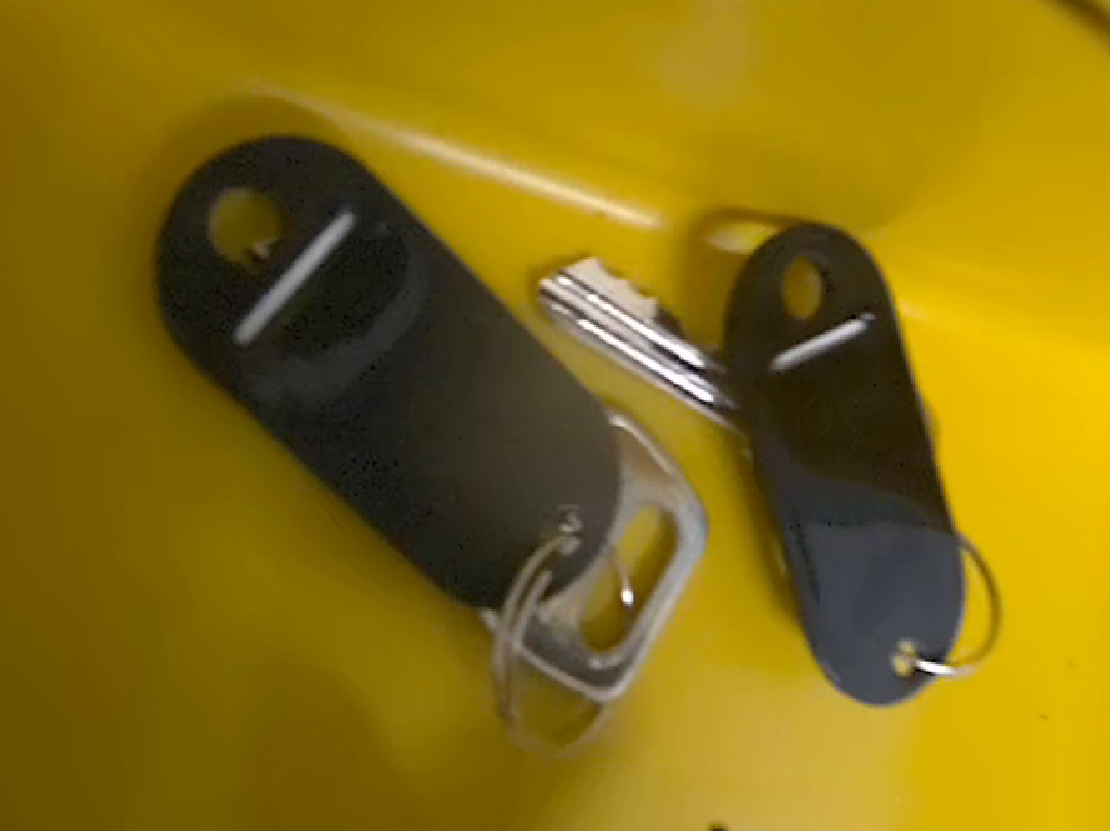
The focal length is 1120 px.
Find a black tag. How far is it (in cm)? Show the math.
Position in the image: (322, 307)
Edge pixels: (302, 461), (478, 280)
Span in pixels = √((478 - 302)² + (461 - 280)²) = 252 px
Real span ≈ 2.3 cm
Depth = focal length × real span / span in pixels = 1120 × 2.3 / 252 = 10.2 cm
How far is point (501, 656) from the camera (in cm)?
11.0
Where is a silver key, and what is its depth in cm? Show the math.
Position in the image: (600, 307)
Edge pixels: (552, 274), (737, 404)
Span in pixels = √((737 - 552)² + (404 - 274)²) = 226 px
Real span ≈ 2.5 cm
Depth = focal length × real span / span in pixels = 1120 × 2.5 / 226 = 12.4 cm
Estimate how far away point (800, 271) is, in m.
0.127
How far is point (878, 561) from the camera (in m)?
0.127
